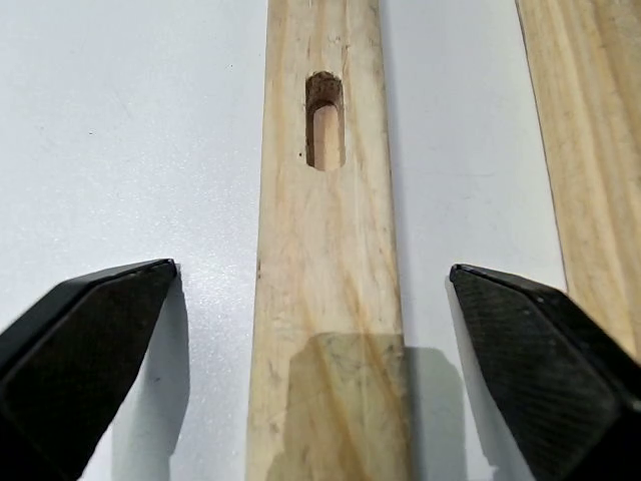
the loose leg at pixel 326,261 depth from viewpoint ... 0.077m
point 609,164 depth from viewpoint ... 0.106m
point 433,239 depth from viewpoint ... 0.108m
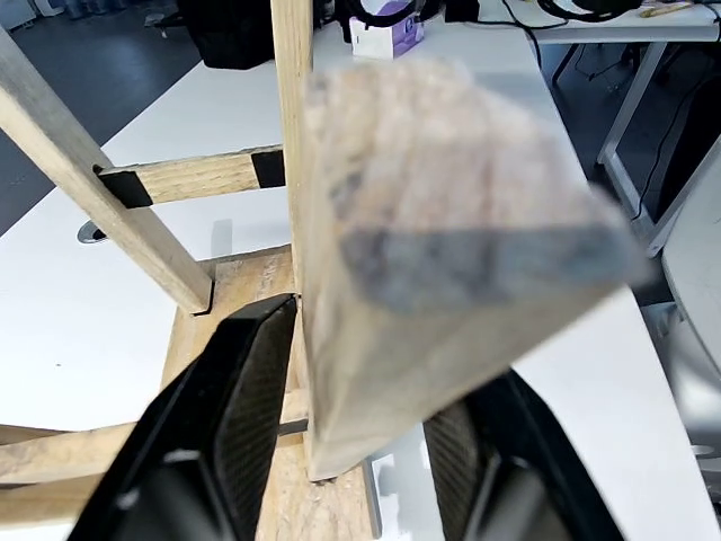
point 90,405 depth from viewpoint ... 0.271m
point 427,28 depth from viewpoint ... 0.792m
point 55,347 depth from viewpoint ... 0.310m
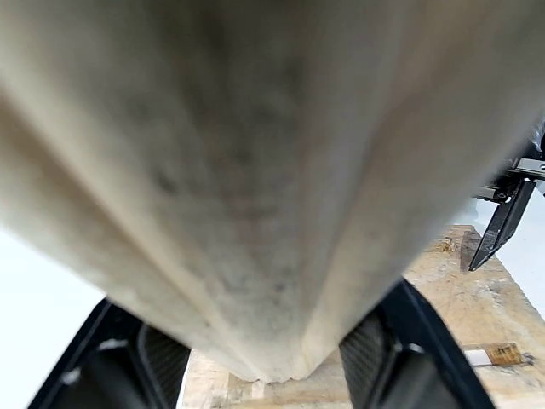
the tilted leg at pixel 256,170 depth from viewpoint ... 0.036m
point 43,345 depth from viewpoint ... 0.176m
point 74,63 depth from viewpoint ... 0.031m
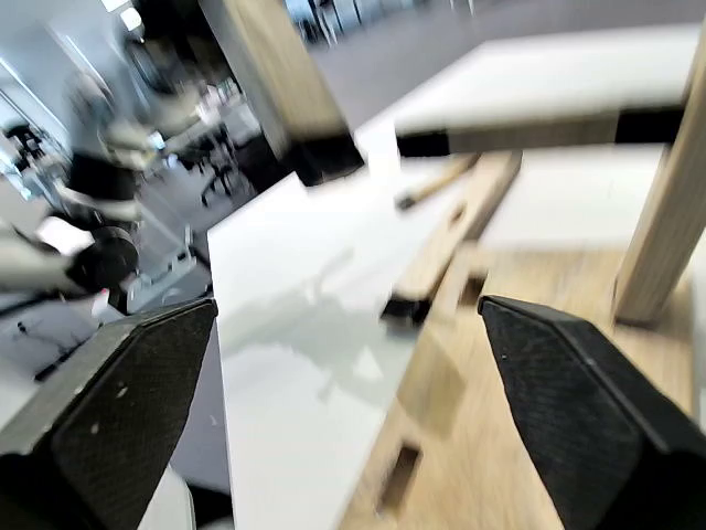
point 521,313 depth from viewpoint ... 0.079m
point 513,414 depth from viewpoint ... 0.083m
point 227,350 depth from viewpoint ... 0.400m
